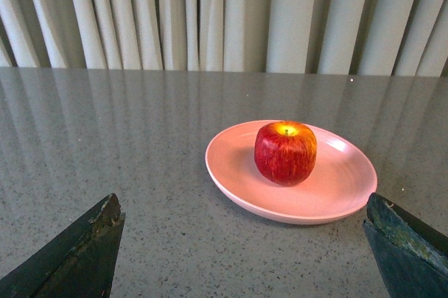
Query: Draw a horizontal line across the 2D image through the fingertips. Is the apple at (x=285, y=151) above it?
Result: Yes.
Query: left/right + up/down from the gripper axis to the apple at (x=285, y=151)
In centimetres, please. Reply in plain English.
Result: In the gripper's own frame, pointing the fingers straight at the apple at (x=285, y=151) calls for a shift of 6.7 cm right and 9.6 cm down.
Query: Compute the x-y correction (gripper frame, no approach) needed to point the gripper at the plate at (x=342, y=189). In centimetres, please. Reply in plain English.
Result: Move the gripper 13.9 cm right and 15.0 cm down.
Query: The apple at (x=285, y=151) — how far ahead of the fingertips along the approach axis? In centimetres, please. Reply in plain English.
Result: Looks like 17.6 cm.
